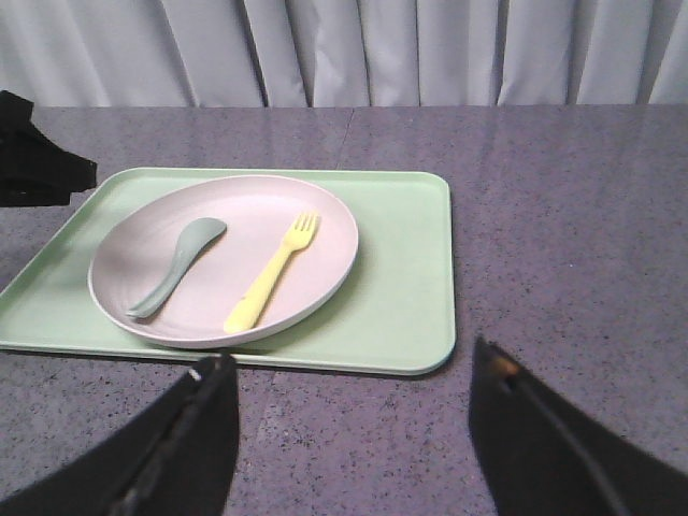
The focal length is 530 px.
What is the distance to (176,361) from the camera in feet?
1.285

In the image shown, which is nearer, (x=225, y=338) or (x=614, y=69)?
(x=225, y=338)

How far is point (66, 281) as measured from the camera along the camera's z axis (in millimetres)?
472

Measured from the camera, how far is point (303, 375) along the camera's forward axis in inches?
14.76

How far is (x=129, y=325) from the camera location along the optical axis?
1.294ft

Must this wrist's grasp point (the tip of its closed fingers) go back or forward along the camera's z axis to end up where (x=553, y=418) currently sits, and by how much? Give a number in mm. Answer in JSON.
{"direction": "back", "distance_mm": 34}

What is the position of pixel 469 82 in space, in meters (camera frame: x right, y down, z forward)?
(0.175, -0.222, 0.723)

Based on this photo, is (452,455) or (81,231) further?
(81,231)

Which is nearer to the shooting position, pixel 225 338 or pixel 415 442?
pixel 415 442

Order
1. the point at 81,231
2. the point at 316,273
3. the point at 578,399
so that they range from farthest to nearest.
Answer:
the point at 81,231, the point at 316,273, the point at 578,399

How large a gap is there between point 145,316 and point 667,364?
1.248 feet

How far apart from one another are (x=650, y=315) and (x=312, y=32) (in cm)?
53.0

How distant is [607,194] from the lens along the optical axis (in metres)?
0.528

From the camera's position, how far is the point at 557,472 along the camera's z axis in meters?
0.073

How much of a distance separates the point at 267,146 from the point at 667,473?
2.055ft

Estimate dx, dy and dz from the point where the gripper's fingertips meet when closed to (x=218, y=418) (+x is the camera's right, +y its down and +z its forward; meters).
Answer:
(-0.026, 0.001, -0.015)

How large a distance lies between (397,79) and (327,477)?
0.556 m

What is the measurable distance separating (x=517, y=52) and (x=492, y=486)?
685 millimetres

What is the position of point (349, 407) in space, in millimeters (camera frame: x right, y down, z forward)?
(6, 108, 352)

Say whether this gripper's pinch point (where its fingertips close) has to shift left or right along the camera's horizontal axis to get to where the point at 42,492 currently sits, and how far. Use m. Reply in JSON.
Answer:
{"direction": "left", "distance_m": 0.040}

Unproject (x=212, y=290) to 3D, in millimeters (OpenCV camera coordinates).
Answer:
(-107, 38, 443)

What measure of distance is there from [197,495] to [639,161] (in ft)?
1.989

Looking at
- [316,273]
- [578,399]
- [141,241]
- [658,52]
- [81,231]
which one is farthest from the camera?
[658,52]

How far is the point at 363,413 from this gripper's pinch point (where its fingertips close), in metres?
0.244

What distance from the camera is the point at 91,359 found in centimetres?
40.0

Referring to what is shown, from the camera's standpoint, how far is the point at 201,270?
18.24 inches

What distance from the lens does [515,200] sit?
1.735 ft
